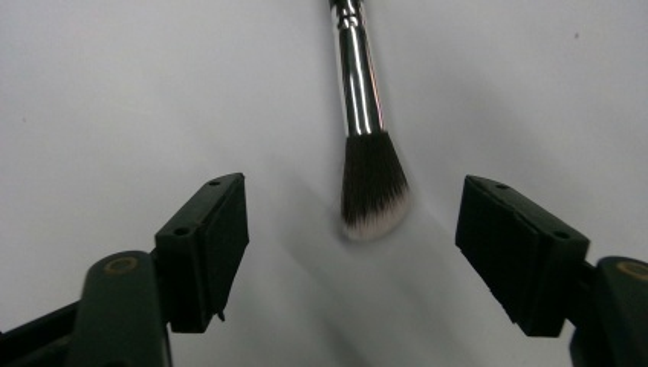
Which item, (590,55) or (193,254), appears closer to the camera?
(193,254)

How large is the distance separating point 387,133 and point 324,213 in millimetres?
37

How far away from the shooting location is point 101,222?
0.127 m

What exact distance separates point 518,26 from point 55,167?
0.184 m

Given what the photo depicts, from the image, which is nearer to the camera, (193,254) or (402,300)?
(193,254)

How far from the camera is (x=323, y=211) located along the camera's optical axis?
0.409ft

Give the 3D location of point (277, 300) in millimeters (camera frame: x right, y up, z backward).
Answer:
(-17, -44, -125)

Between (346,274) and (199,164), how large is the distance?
69mm

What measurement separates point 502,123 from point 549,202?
3.4 cm

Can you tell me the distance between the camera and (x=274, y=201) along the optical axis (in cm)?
12.5

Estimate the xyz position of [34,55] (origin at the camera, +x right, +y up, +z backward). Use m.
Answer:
(-0.111, 0.049, -0.127)

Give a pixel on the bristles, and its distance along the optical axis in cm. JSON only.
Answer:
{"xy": [373, 187], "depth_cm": 10.7}

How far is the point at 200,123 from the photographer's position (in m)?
0.126

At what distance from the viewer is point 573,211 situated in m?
0.122

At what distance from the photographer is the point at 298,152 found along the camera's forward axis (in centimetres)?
12.5

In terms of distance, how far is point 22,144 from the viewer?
128mm

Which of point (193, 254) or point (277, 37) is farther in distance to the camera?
point (277, 37)

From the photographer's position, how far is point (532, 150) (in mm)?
123
